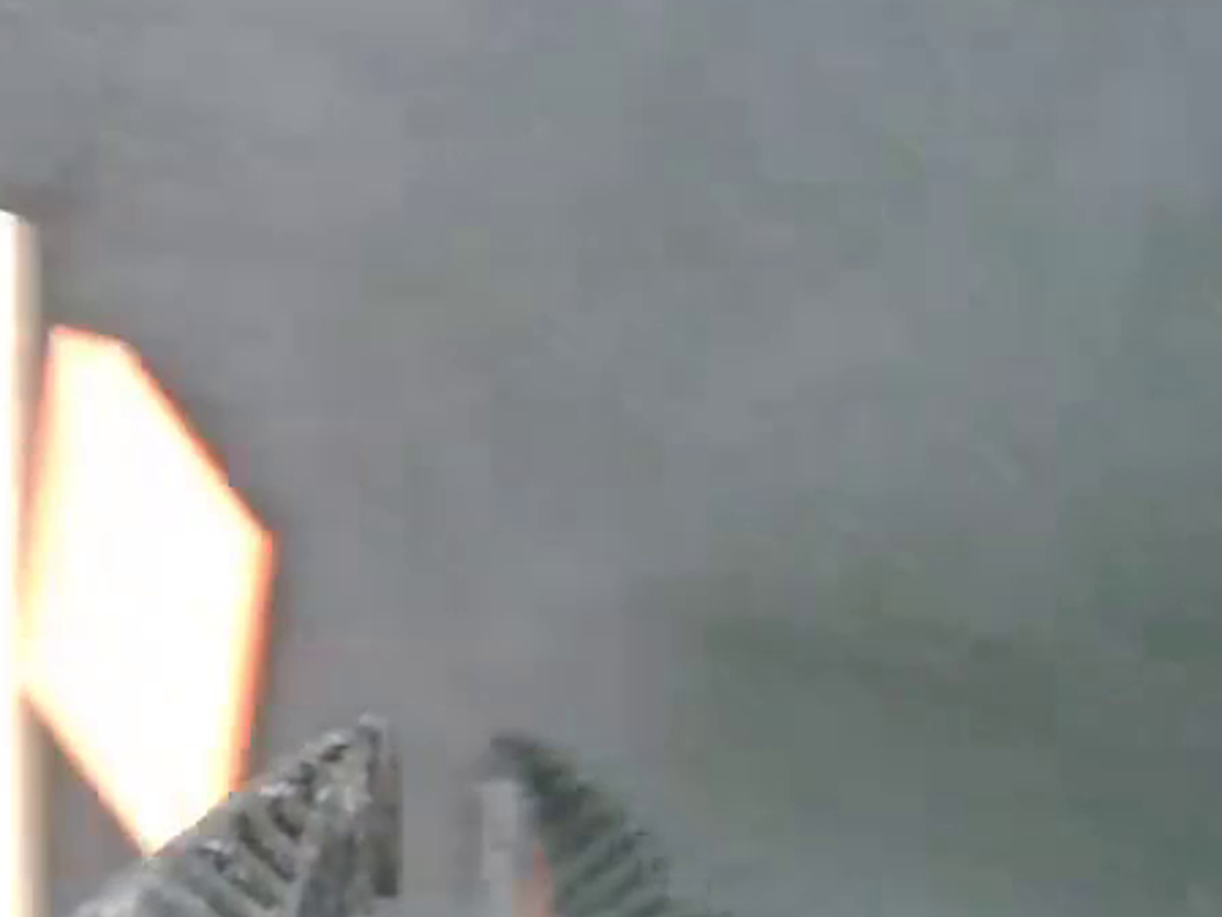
Q: Tell me if the orange parallelogram at (140, 621) would slide into a 2.3 cm opening without touching the sides. Return a boolean.
A: False
Q: longest dimension the orange parallelogram at (140, 621)
Measure in cm.
A: About 6.4 cm
Q: What is the distance between the camera and the orange parallelogram at (140, 621) in cm?
A: About 17.9 cm
